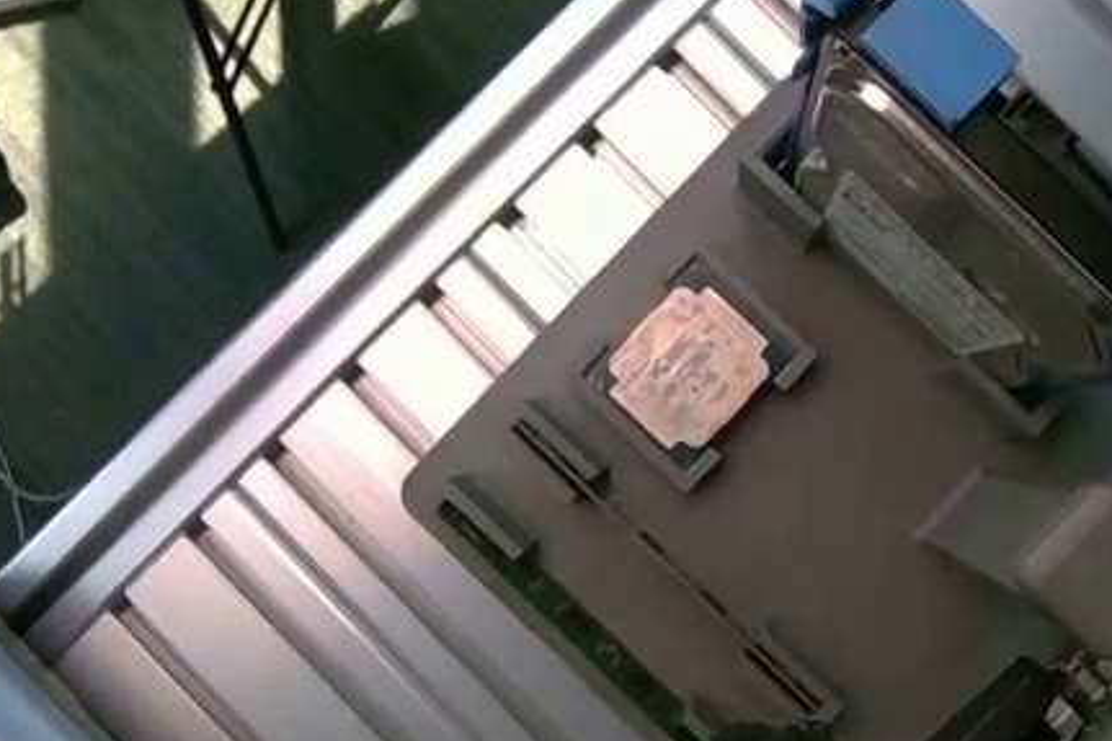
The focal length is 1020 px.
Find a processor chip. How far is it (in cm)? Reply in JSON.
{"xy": [690, 365], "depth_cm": 33.9}
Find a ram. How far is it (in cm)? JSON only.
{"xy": [672, 569], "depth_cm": 33.3}
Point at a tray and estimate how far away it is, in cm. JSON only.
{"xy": [865, 453], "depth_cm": 35.0}
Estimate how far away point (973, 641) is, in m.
0.349
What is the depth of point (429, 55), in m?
1.195
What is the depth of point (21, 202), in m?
1.220
